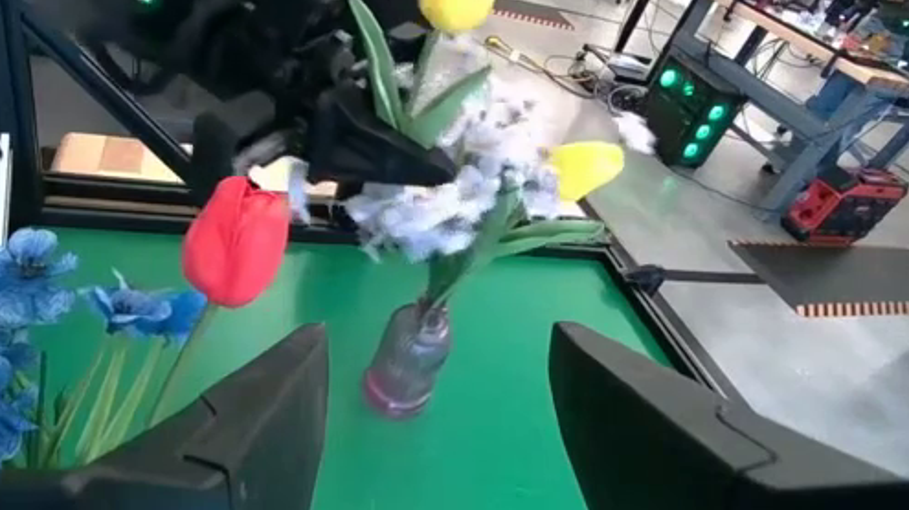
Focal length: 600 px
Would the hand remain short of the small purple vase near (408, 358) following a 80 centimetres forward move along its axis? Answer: no
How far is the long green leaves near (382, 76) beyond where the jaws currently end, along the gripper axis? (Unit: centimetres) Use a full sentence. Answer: Moving straight along its axis, the tool tip reaches the level of the long green leaves near (382, 76) after 22.8 centimetres.
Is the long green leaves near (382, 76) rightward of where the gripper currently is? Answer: no
